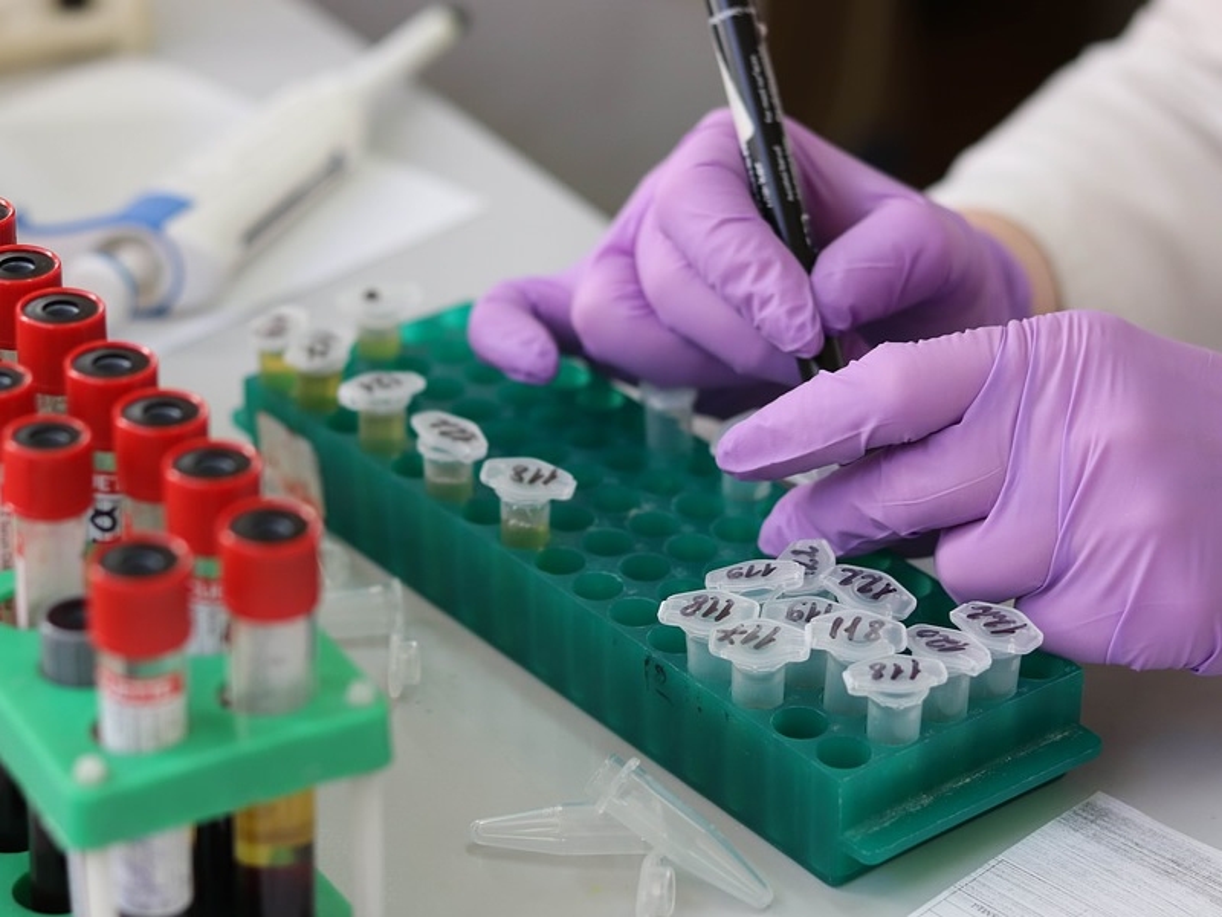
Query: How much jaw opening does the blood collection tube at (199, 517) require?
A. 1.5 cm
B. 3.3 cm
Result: A.
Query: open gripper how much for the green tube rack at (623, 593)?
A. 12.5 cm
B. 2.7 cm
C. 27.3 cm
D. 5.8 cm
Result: D.
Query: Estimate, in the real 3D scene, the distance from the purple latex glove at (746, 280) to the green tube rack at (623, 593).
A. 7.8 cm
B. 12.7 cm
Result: A.
